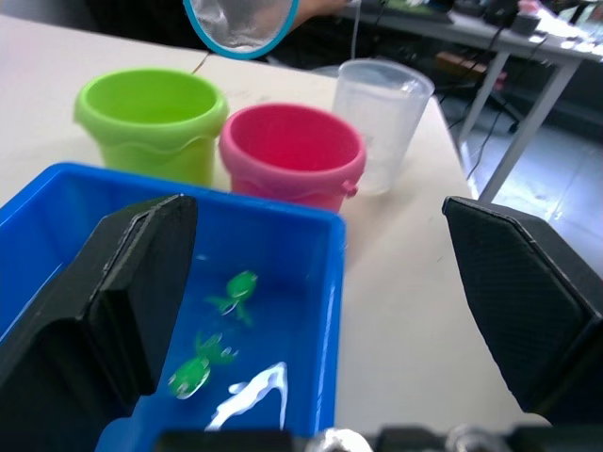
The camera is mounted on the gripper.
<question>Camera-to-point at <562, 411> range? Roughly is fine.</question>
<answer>0.06 m</answer>
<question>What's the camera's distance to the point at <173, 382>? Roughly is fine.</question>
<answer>0.19 m</answer>
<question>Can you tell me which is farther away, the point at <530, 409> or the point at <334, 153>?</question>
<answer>the point at <334, 153></answer>
